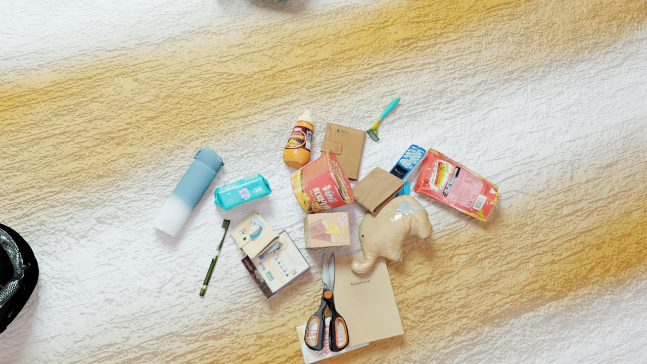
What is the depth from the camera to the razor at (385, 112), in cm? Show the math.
Edge pixels: (400, 98), (369, 135)
True size across the line of sight ~ 12.7 cm
Size in the image = sqrt((400 - 369)**2 + (135 - 98)**2) = 48 px
Focal length ~ 460 px
Depth = focal length * true size / size in the image = 460 * 12.7 / 48 = 121.7 cm
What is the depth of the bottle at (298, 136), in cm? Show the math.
Edge pixels: (309, 111), (290, 166)
True size across the line of sight ~ 14.4 cm
Size in the image = sqrt((309 - 290)**2 + (166 - 111)**2) = 58 px
Depth = focal length * true size / size in the image = 460 * 14.4 / 58 = 114.2 cm
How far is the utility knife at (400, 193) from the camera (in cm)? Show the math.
Edge pixels: (408, 181), (399, 261)
True size across the line of sight ~ 20.1 cm
Size in the image = sqrt((408 - 399)**2 + (261 - 181)**2) = 81 px
Depth = focal length * true size / size in the image = 460 * 20.1 / 81 = 114.1 cm
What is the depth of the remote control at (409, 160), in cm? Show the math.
Edge pixels: (422, 147), (398, 177)
True size across the line of sight ~ 9.8 cm
Size in the image = sqrt((422 - 398)**2 + (177 - 147)**2) = 38 px
Depth = focal length * true size / size in the image = 460 * 9.8 / 38 = 118.6 cm
